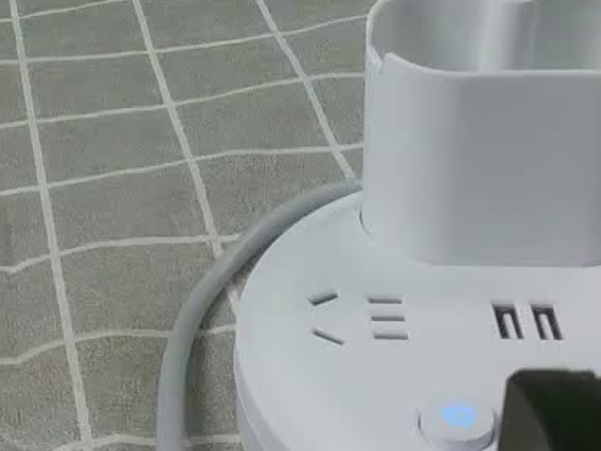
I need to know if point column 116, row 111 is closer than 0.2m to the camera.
No.
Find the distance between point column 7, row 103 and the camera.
0.437m.
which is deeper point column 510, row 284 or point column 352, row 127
Point column 352, row 127.
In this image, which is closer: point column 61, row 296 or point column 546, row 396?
Point column 546, row 396.
